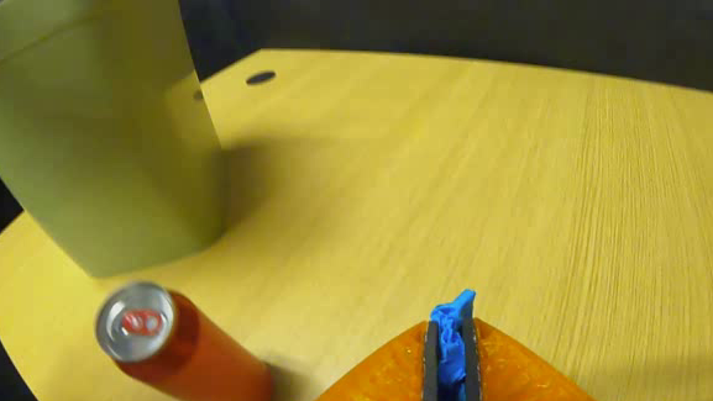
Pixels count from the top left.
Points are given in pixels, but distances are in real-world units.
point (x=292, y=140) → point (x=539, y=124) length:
0.293 meters
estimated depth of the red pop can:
0.167 meters
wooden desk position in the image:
(x=597, y=198)
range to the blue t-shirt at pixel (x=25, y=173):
blue t-shirt not visible
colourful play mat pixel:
colourful play mat not found
